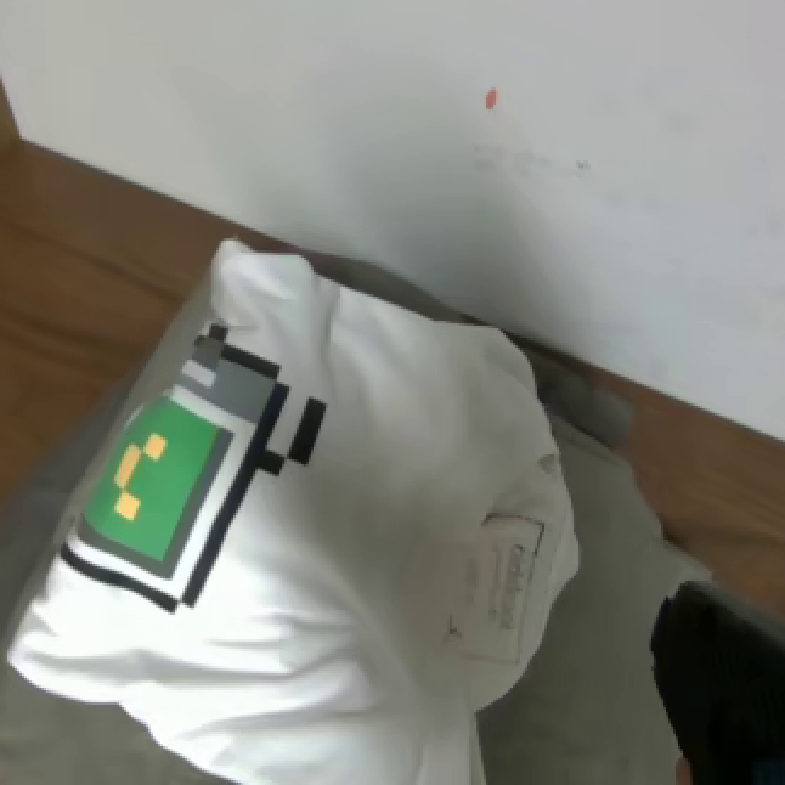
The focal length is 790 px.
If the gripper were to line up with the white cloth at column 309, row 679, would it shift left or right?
right

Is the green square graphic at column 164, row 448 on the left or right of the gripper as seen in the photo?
left

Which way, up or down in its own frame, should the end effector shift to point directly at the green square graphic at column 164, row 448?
down

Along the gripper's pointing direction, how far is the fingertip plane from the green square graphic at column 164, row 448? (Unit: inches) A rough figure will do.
7

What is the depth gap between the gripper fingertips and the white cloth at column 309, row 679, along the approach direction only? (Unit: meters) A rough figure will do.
0.14

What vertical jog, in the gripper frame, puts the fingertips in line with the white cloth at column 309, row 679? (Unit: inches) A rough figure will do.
down: 7

